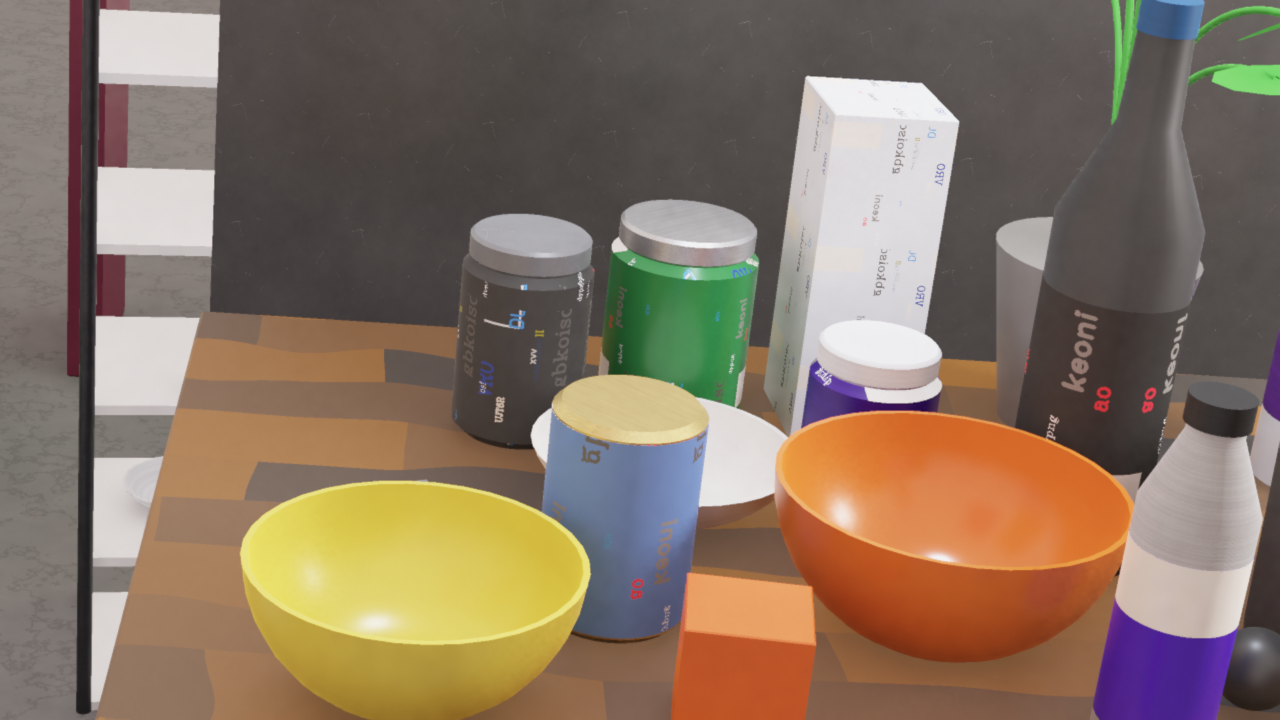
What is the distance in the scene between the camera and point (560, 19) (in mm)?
1536

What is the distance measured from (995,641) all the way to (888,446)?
0.518 ft

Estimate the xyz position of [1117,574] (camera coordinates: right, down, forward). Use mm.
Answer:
(252, 113, 1173)

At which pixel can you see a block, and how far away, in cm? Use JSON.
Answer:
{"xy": [743, 650], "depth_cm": 94.9}

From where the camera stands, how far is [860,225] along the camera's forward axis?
124.5 cm

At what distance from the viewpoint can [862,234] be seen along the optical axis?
4.093 ft

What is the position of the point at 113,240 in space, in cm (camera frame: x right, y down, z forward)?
(-53.2, -12.1, 224.9)

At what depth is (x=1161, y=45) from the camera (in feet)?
3.56

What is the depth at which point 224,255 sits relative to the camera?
1.58 m

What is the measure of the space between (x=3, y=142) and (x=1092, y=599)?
11.591ft

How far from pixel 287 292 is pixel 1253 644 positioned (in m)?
0.80

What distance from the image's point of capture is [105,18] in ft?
7.74

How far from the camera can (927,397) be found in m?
1.18

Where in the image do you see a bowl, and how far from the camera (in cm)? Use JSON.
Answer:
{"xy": [952, 517], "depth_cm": 115.4}

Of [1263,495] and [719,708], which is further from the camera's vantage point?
[1263,495]

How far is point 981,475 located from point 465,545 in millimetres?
283

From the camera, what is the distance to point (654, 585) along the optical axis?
1041 mm

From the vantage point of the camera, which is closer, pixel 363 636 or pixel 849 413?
pixel 363 636

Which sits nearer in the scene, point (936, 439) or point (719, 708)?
point (719, 708)
